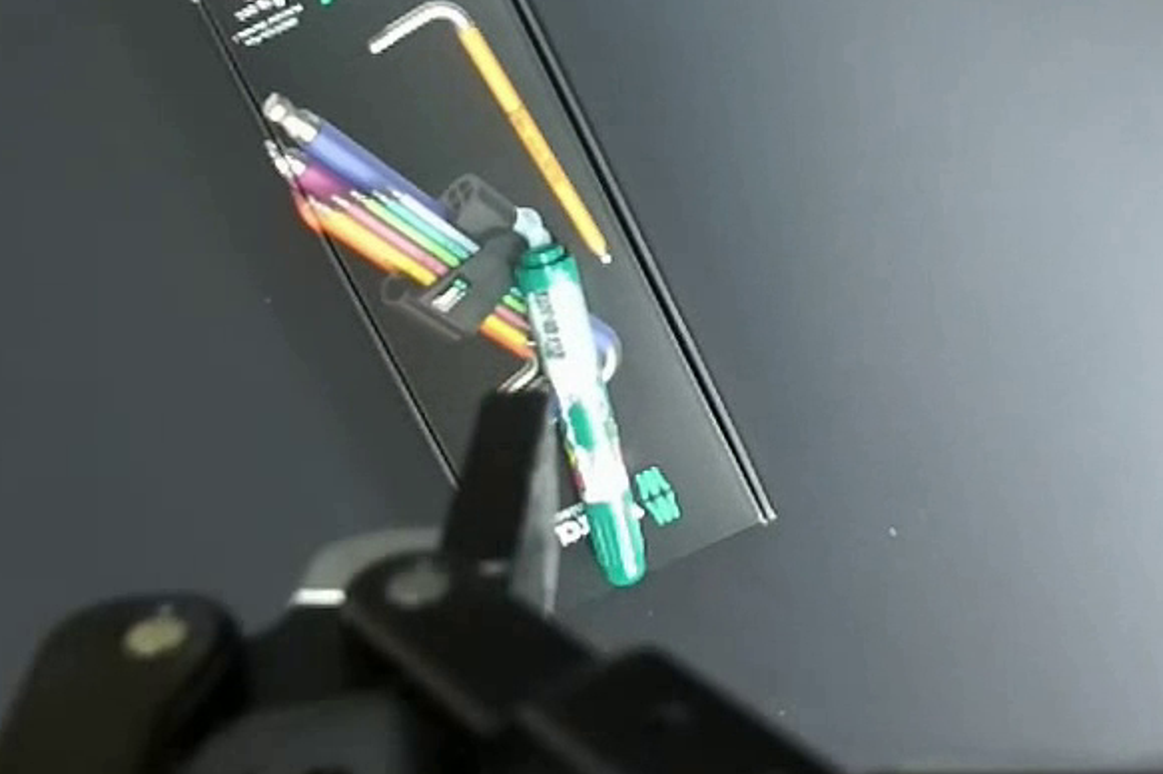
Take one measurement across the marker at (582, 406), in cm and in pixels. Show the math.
True size ≈ 13.1 cm
Endpoints: (527, 210), (633, 582)
Size in pixels = sqrt((633 - 527)^2 + (582 - 210)^2) = 387 px
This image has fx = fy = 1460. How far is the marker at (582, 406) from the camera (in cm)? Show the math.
Depth = focal length * true size / size in pixels = 1460 * 13.1 / 387 = 49.4 cm
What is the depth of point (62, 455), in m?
0.533
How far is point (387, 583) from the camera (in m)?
0.114
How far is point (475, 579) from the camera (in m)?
0.117
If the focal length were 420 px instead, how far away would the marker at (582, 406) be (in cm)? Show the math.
Depth = focal length * true size / size in pixels = 420 * 13.1 / 387 = 14.2 cm
